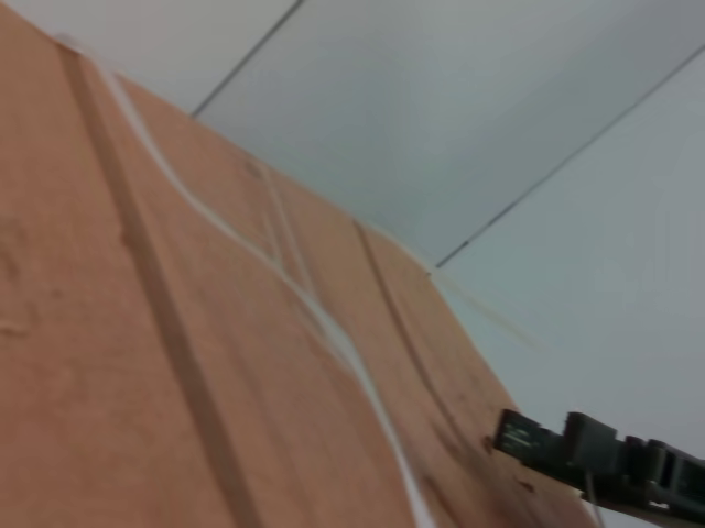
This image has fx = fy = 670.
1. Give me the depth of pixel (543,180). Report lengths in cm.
73.7 cm
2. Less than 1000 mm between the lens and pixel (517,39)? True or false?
true
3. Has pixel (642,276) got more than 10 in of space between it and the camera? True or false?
true
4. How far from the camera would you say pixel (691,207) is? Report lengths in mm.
701 mm
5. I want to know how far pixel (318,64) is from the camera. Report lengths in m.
0.654 m
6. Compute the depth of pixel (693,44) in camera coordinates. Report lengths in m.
0.675 m
